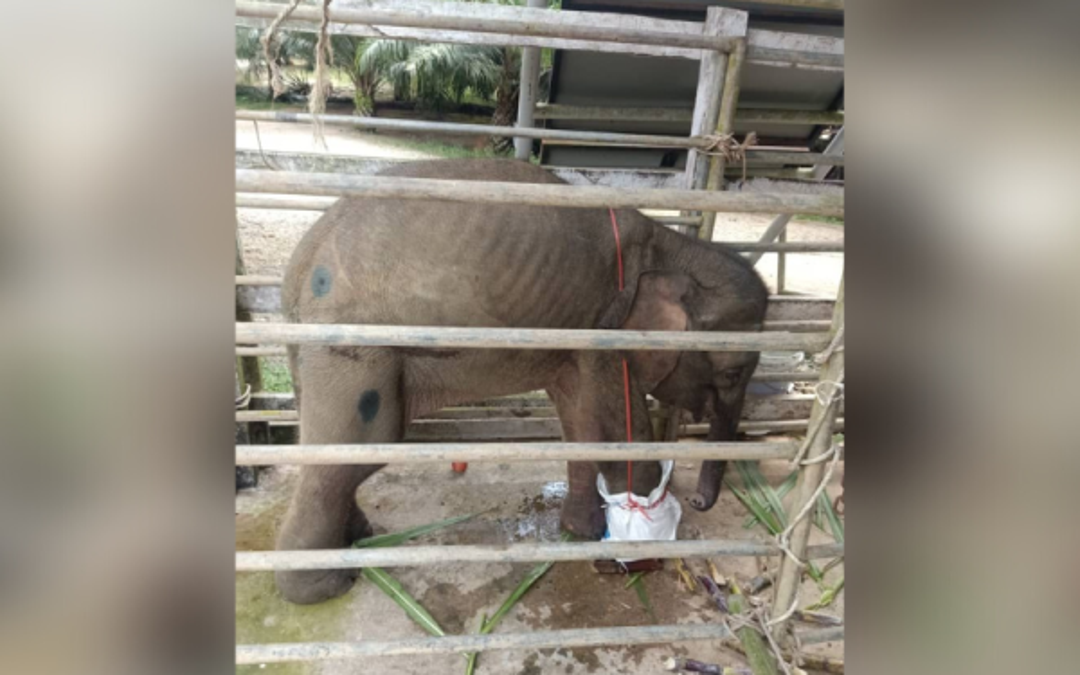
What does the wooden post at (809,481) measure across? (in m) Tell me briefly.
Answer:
About 0.06 m.
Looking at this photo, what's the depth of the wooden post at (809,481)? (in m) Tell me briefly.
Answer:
Somewhere near 2.11 m.
